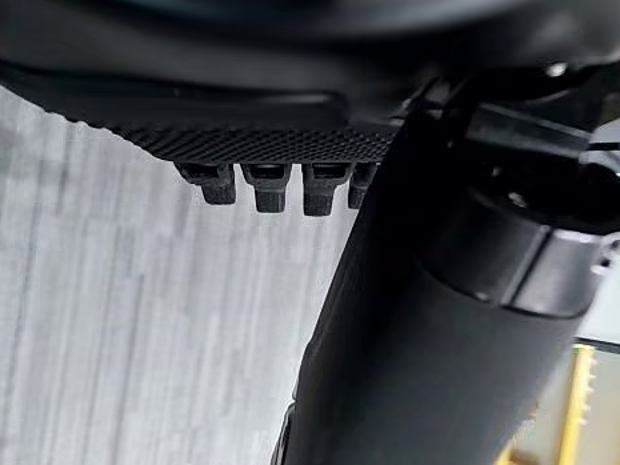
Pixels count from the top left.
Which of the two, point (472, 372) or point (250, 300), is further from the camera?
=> point (250, 300)
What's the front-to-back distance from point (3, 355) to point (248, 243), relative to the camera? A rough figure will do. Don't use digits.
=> four hundred ninety-nine millimetres
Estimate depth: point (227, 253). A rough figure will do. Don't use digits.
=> one thousand twenty-nine millimetres
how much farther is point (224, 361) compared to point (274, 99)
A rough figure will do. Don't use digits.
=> one thousand thirty-one millimetres
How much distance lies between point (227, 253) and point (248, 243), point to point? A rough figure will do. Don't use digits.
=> eighty-seven millimetres
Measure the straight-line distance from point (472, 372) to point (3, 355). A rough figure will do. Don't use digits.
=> seven hundred fifty millimetres
